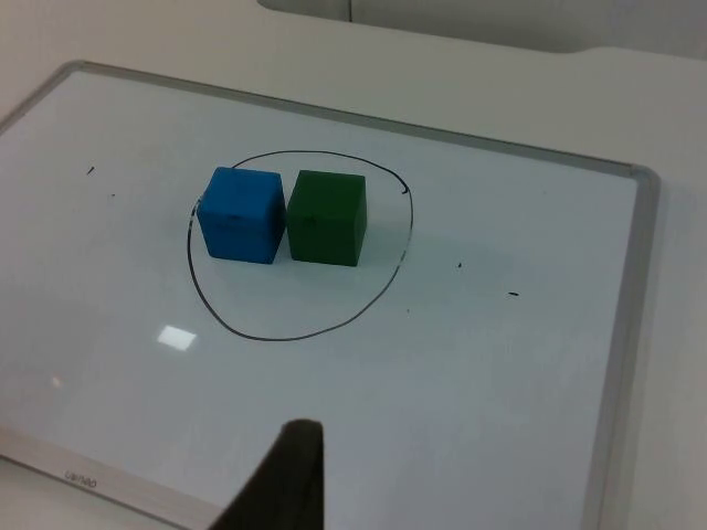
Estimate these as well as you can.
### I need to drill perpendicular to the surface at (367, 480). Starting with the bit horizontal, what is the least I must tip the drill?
around 89°

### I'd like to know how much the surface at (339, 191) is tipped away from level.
around 1°

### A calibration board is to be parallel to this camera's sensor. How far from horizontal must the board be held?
around 43°

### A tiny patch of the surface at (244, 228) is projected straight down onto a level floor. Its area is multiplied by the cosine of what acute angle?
around 89°

